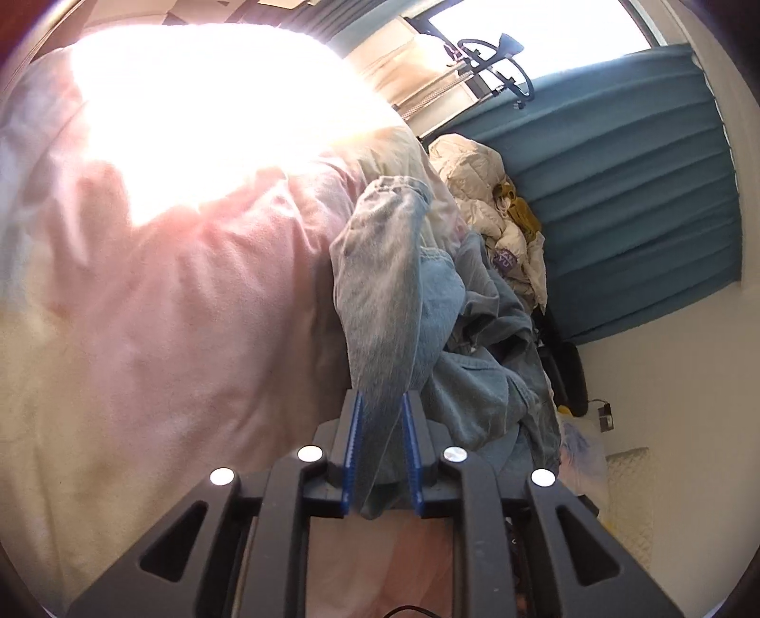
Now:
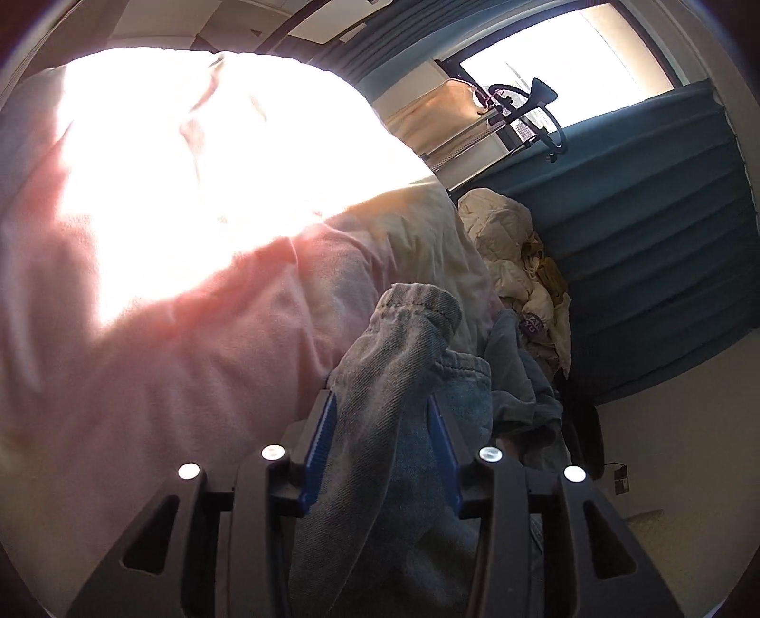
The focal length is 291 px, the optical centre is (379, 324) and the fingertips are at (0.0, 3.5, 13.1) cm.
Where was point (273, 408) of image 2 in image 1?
[275, 269]
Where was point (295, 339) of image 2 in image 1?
[290, 224]
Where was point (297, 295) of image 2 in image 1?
[289, 199]
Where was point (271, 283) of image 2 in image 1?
[268, 190]
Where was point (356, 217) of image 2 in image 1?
[332, 148]
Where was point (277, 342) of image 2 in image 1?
[277, 225]
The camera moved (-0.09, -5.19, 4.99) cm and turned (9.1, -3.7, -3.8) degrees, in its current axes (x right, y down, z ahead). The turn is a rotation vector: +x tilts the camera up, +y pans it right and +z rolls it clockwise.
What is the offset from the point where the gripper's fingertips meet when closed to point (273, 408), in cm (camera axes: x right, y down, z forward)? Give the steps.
Match in image 1: (275, 269)
Lens distortion: too large to triangulate
Depth: about 13.7 cm
Right of the camera: about -5.4 cm
Down from the camera: about 4.3 cm
Offset = (right, down, depth) - fingertips = (-5.4, 4.3, 13.7) - (0.0, 3.5, 13.1) = (-5.4, 0.8, 0.6) cm
Between the fingers? no
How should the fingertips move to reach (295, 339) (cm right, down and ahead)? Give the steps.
Match in image 1: (290, 224)
Lens distortion: too large to triangulate
Depth: about 15.9 cm
Right of the camera = (x - centre x) * depth / focal length = (295 - 379) * 15.9 / 291 = -4.6 cm
Down from the camera = (y - centre y) * depth / focal length = (339 - 324) * 15.9 / 291 = 0.8 cm
Offset = (right, down, depth) - fingertips = (-4.6, 0.8, 15.9) - (0.0, 3.5, 13.1) = (-4.6, -2.7, 2.8) cm
Between the fingers? no
